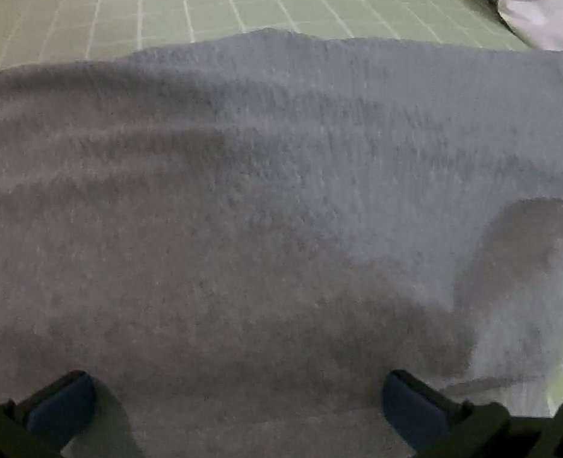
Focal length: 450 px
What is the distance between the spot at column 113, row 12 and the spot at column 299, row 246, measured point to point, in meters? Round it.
It comes to 0.29 meters.
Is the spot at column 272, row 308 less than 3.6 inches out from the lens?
No.
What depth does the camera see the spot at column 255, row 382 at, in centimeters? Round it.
About 15 centimeters.
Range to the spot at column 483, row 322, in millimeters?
The depth is 157 millimeters.
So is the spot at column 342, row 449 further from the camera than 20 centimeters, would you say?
No.
